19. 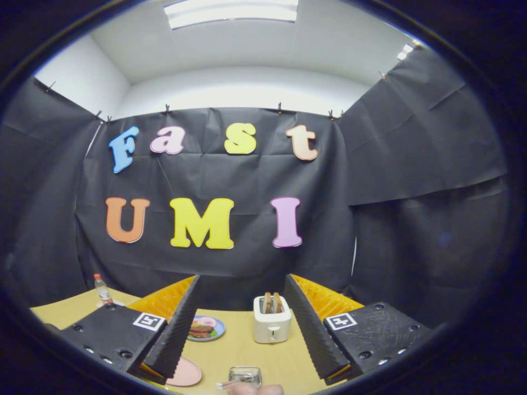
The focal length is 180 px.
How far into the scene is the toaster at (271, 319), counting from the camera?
About 40.7 centimetres.
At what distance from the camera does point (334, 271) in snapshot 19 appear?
About 86.0 centimetres.
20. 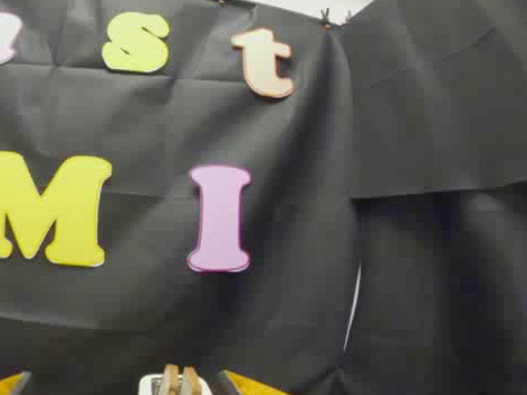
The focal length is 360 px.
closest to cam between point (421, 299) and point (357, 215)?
Point (421, 299).
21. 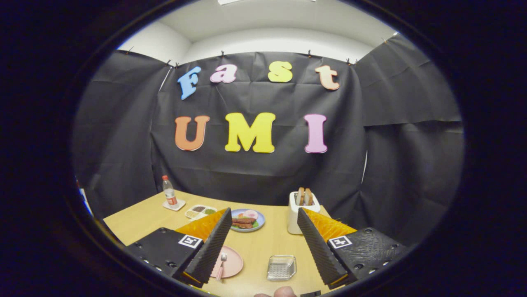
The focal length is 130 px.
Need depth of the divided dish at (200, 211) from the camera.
About 57.5 centimetres.
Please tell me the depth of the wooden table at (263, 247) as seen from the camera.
About 37.0 centimetres.
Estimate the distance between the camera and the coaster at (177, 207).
About 55.2 centimetres.
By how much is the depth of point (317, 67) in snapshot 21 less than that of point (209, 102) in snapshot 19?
22.5 centimetres.
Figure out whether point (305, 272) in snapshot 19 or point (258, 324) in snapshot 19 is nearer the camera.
Point (258, 324) in snapshot 19.
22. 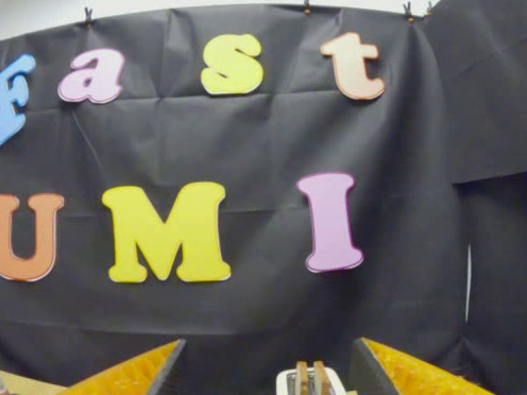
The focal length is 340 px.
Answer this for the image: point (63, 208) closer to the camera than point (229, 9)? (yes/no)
Yes.
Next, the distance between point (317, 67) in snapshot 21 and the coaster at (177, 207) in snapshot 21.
About 156.3 centimetres.
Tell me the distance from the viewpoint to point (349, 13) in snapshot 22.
About 107.9 centimetres.
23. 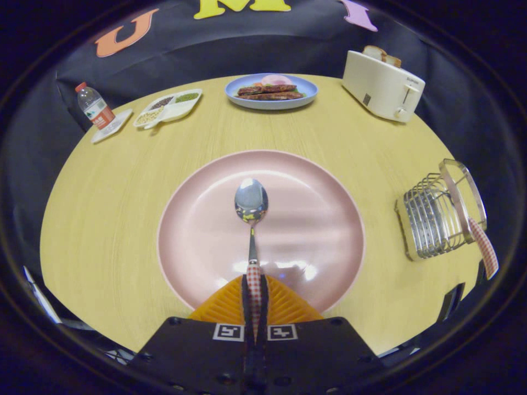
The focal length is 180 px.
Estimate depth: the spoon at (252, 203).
About 17.5 centimetres.
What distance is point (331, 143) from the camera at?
About 24.8 centimetres.
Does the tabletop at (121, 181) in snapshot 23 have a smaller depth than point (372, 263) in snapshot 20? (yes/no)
Yes.
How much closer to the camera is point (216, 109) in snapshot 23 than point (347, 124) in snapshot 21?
51.7 centimetres.
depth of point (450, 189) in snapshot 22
About 92.2 centimetres.
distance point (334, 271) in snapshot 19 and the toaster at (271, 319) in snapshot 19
About 59.1 centimetres.
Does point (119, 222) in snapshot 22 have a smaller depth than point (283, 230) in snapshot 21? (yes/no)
No.
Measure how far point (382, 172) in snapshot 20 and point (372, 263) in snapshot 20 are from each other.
About 28.5 centimetres.
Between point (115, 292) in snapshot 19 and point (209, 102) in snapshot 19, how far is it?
About 159.5 centimetres.
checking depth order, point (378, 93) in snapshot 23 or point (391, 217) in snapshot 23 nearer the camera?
Point (391, 217) in snapshot 23.
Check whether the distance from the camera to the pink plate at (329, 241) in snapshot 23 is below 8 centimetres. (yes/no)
No.
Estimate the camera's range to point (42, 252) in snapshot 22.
About 85.2 centimetres.
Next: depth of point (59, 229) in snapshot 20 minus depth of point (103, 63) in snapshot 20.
About -12.7 centimetres.
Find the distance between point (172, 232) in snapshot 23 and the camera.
About 15.8 centimetres.
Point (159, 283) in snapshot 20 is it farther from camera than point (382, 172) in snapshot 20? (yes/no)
No.
